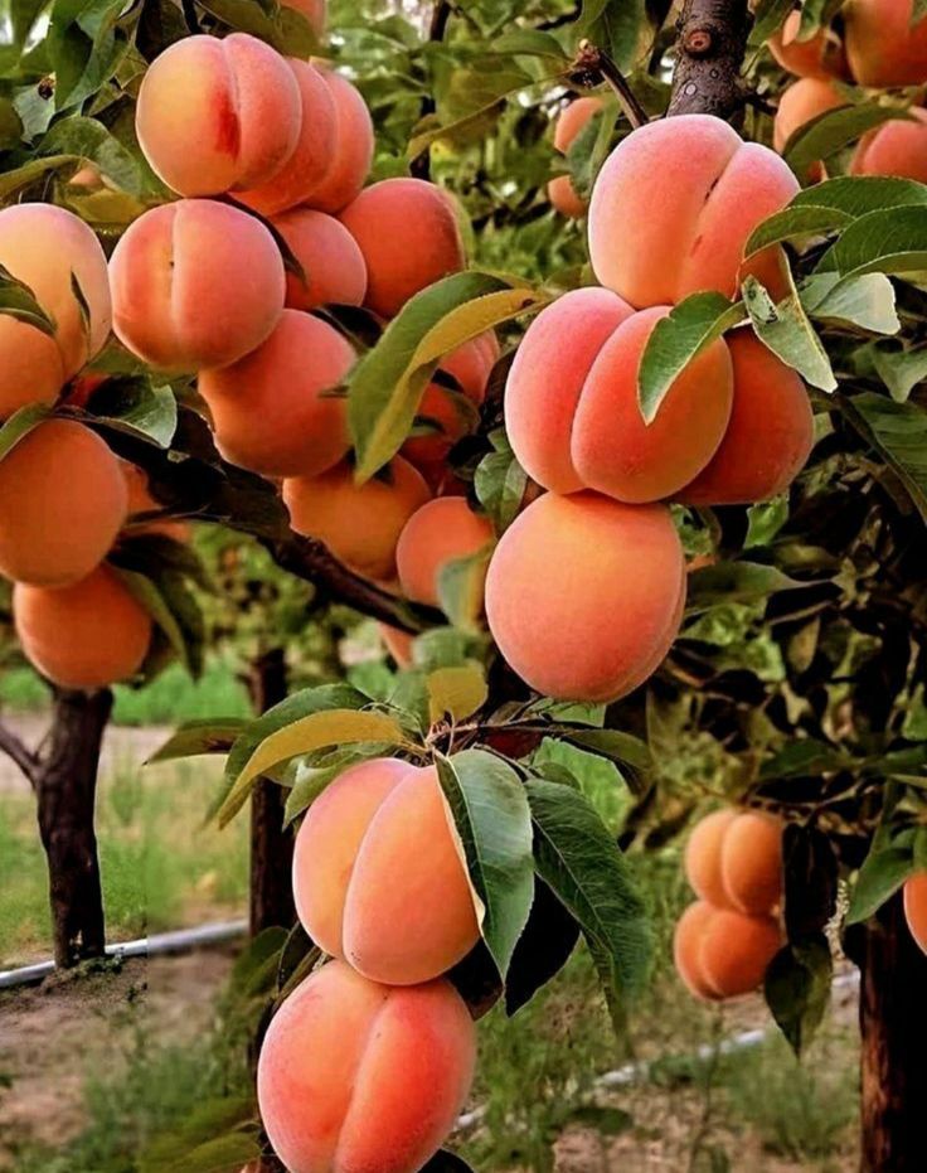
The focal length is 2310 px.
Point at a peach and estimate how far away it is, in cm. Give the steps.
Position in the image: (384, 873)
Opposite edges: (359, 765), (412, 984)
Size in the image = sqrt((412 - 359)^2 + (984 - 765)^2) = 225 px
Physical size ≈ 8.0 cm
Distance = focal length * physical size / size in the image = 2310 * 8.0 / 225 = 82.1 cm
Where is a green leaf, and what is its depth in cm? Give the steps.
Position in the image: (491, 843)
Opposite edges: (474, 750), (504, 979)
Size in the image = sqrt((504 - 474)^2 + (979 - 750)^2) = 231 px
Physical size ≈ 7.8 cm
Distance = focal length * physical size / size in the image = 2310 * 7.8 / 231 = 78.0 cm
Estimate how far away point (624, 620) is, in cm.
80.7
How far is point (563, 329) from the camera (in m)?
0.804
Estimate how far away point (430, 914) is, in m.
0.813
